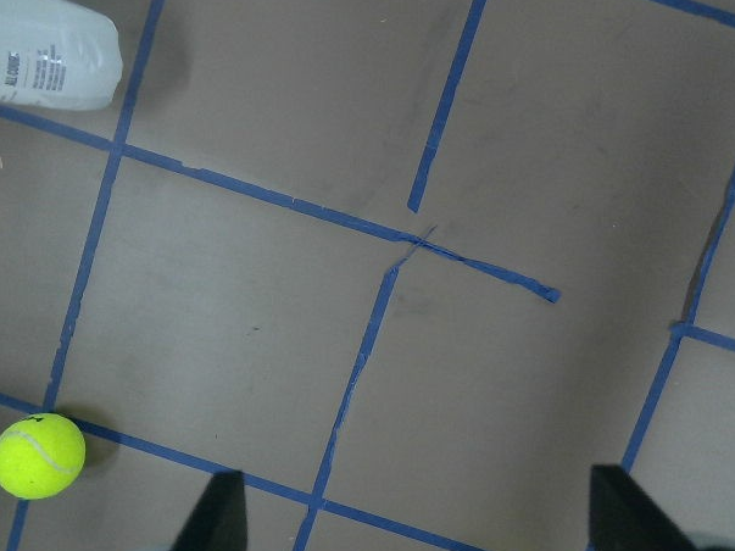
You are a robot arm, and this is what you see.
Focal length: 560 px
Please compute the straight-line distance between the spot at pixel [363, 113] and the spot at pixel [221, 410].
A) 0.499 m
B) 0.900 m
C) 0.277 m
C

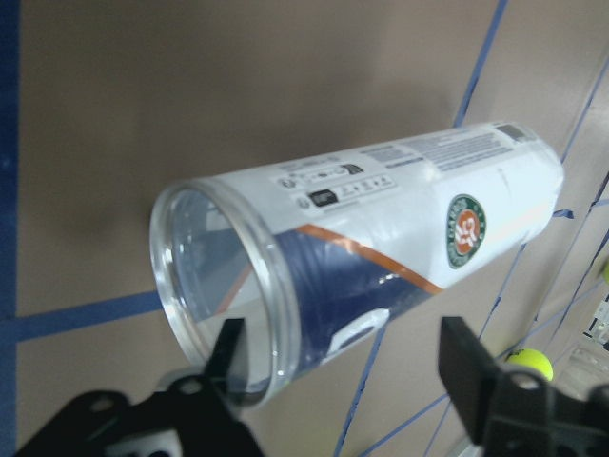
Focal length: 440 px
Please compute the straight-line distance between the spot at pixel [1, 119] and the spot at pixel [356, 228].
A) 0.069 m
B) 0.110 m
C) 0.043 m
B

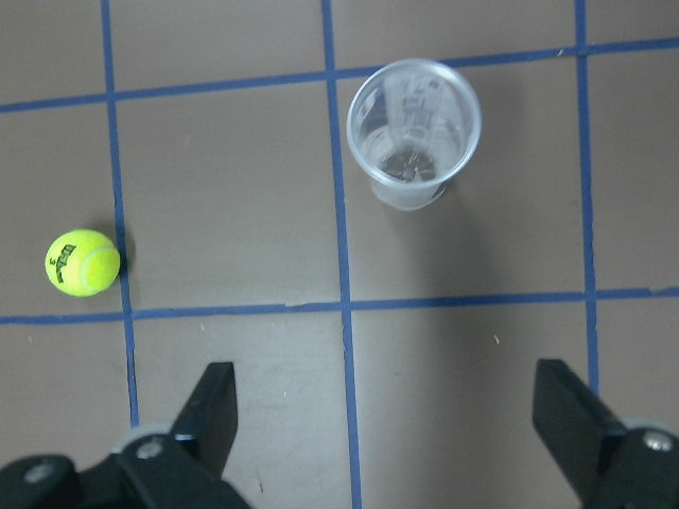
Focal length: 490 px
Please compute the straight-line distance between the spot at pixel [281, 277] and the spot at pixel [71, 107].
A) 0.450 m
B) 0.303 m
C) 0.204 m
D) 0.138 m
B

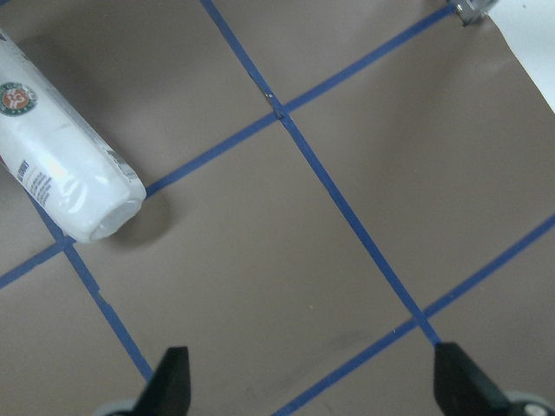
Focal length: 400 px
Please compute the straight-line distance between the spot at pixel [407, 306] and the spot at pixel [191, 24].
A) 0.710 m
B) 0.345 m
B

